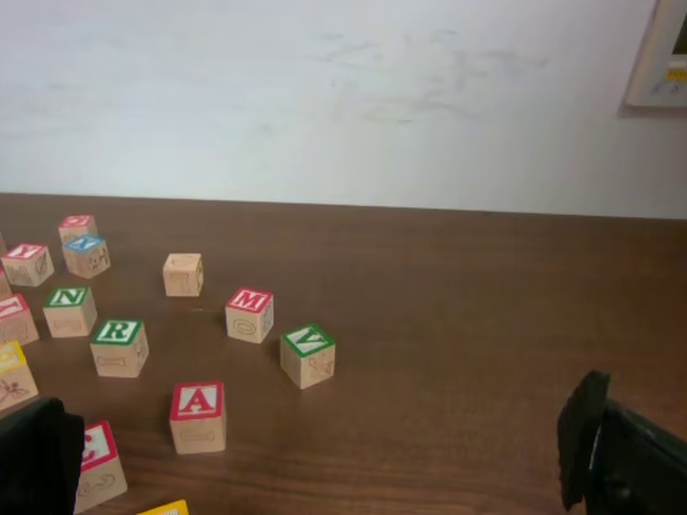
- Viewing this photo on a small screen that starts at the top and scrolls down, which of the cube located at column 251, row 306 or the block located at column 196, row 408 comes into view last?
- the block
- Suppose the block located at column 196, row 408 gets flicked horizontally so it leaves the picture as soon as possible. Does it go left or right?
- left
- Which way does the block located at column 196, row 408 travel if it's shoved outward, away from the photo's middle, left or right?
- left
